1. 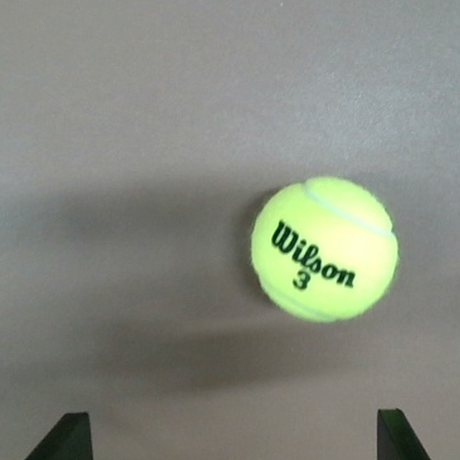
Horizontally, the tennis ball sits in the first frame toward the right.
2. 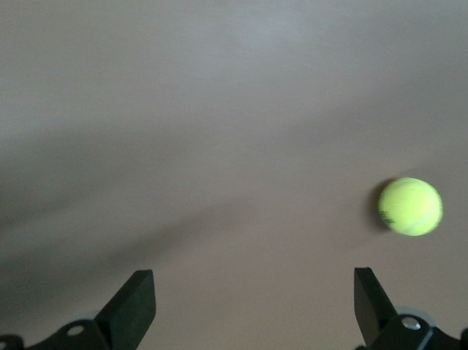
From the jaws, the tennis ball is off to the right as seen in the photo.
